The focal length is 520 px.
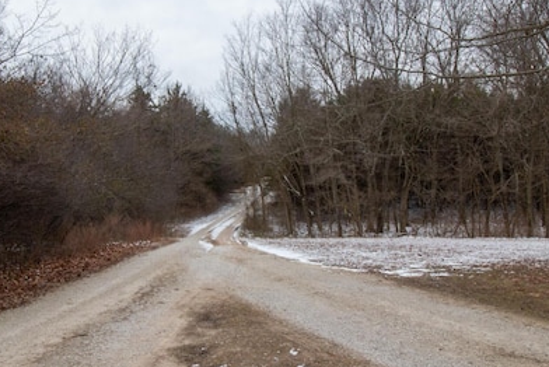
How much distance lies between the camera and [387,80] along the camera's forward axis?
30.2ft

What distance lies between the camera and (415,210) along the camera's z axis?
40.6 metres

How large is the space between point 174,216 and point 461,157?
24.9 m

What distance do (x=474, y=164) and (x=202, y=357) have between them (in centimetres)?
2630

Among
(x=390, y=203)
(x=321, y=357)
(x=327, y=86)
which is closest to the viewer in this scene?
(x=321, y=357)

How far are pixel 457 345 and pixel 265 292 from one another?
4.37 m

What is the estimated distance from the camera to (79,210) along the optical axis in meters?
19.5

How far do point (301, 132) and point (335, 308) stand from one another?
22225mm

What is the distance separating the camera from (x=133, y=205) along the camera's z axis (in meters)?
33.6

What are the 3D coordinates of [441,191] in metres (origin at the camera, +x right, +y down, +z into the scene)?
(10.37, 0.52, 33.39)

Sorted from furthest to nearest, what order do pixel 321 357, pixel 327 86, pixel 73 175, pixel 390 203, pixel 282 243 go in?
1. pixel 390 203
2. pixel 327 86
3. pixel 282 243
4. pixel 73 175
5. pixel 321 357

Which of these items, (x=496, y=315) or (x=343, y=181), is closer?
(x=496, y=315)

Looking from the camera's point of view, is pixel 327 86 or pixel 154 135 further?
pixel 154 135

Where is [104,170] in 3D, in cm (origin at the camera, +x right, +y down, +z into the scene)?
(-750, -59, 2229)

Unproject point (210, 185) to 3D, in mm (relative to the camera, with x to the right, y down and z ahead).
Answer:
(-7950, 285, 63782)

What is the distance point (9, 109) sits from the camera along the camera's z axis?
10933 millimetres

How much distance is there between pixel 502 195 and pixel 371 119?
30.3 ft

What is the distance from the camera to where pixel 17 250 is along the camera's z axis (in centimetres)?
1552

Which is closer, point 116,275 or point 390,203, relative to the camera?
point 116,275

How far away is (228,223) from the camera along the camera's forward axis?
46951mm

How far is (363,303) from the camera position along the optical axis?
8591mm

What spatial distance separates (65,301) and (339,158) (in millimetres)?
22917

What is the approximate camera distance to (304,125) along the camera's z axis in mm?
28912
